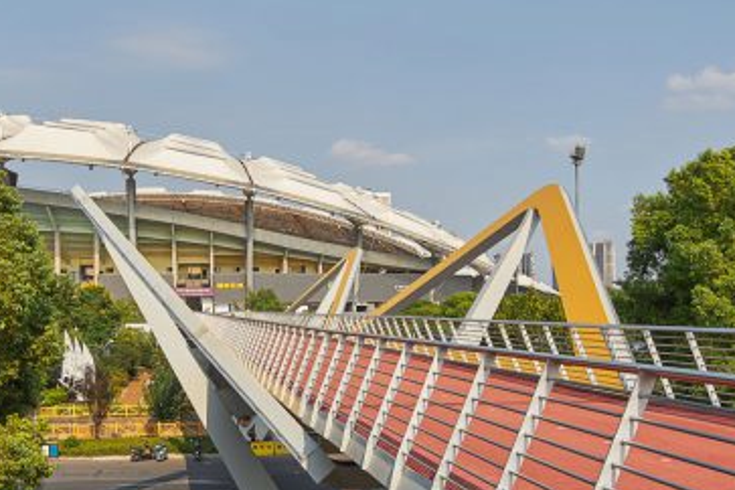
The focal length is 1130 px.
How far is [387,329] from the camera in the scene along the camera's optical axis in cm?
2535

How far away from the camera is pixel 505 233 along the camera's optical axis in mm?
26902

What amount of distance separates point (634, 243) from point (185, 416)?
1063 inches

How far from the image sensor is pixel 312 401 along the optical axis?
14227mm

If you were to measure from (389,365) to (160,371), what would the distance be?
34.6 meters

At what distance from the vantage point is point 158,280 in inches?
1179

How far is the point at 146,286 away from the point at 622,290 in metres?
12.4

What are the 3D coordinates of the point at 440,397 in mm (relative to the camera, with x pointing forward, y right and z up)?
(12897, 823, -1743)

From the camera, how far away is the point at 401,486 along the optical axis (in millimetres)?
9044

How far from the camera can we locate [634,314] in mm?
27998

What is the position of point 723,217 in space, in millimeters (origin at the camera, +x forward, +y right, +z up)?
(25855, 7905, 582)

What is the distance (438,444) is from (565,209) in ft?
42.4

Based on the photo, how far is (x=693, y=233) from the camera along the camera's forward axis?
26066 mm

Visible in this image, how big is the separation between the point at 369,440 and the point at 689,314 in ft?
56.0

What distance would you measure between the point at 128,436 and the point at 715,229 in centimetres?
3324

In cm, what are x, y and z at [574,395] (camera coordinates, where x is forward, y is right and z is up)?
(792, 143, -105)

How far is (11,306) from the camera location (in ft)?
55.4

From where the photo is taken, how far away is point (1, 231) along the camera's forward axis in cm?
1823
